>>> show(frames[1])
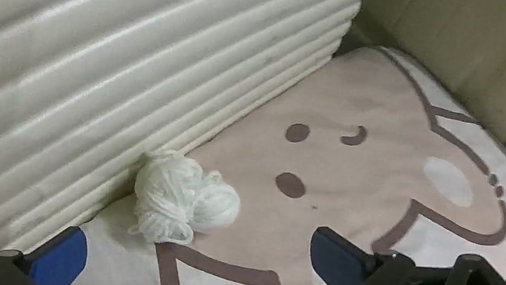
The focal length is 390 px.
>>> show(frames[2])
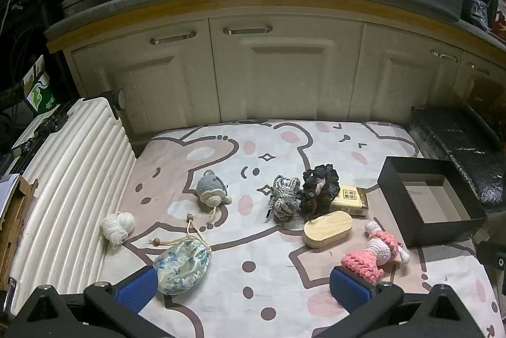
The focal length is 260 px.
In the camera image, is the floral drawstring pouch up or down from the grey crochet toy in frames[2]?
Down.
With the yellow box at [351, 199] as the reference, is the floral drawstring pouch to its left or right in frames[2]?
Left.
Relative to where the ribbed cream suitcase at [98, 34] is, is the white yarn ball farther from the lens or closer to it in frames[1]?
Farther.
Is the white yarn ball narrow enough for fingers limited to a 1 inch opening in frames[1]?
No.
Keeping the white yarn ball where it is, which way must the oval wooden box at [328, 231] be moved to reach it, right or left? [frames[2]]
Left.
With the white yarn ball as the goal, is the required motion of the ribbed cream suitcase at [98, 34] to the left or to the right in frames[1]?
Right.
